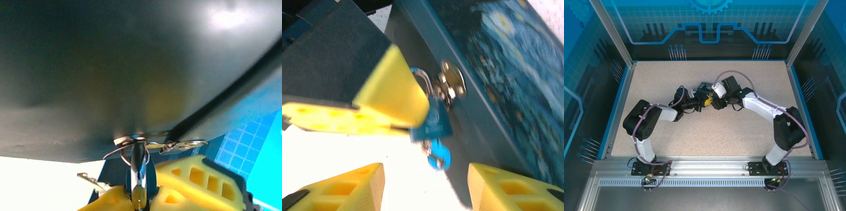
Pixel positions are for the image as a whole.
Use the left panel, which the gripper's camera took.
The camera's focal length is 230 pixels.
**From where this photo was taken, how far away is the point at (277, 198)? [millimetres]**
648 mm.

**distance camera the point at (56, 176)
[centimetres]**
The camera is 31.5 cm from the point at (56, 176).

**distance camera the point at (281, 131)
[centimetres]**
Depth: 66.0 cm.

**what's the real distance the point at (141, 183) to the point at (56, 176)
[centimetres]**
The distance is about 27.7 cm.

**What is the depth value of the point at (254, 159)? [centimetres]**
66.4 cm.

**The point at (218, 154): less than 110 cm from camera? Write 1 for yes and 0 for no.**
1

